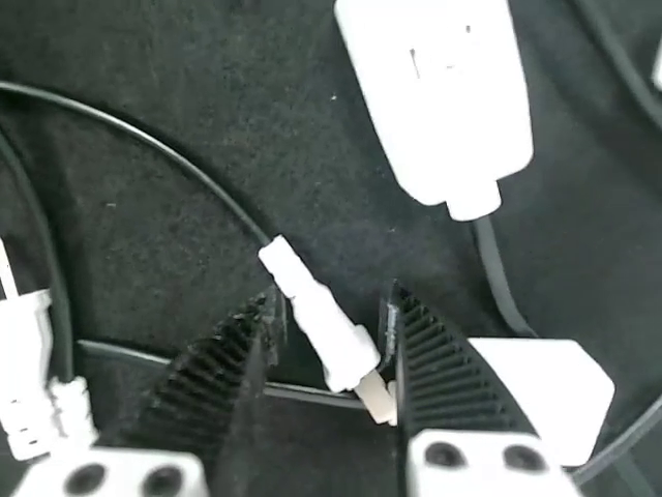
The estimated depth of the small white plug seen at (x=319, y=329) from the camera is 4.9 inches.
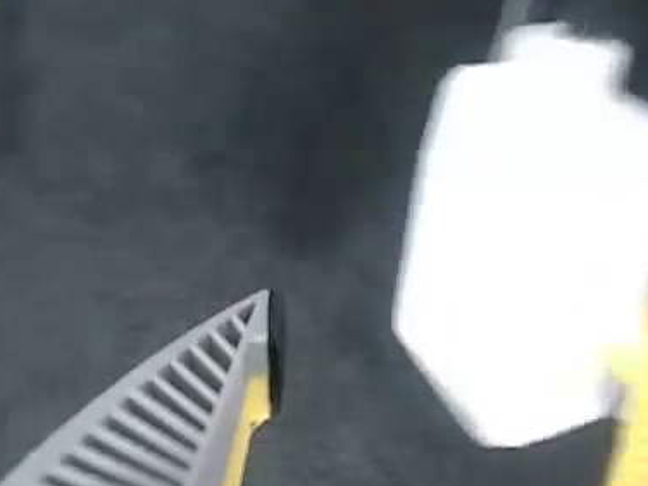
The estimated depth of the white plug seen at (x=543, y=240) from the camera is 4.0 inches.
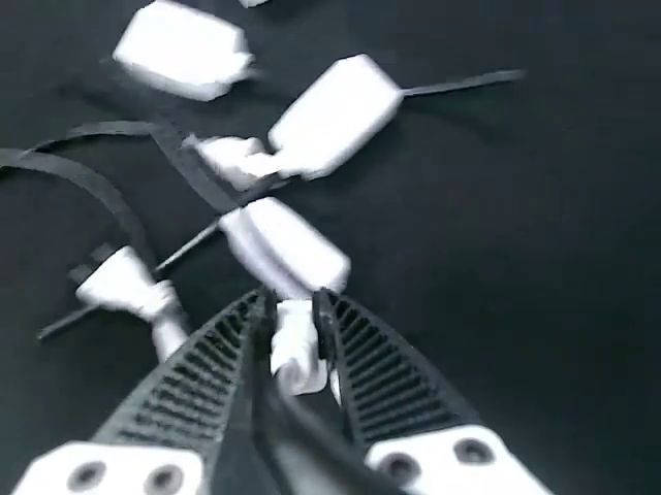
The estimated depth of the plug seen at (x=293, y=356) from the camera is 4.5 inches.
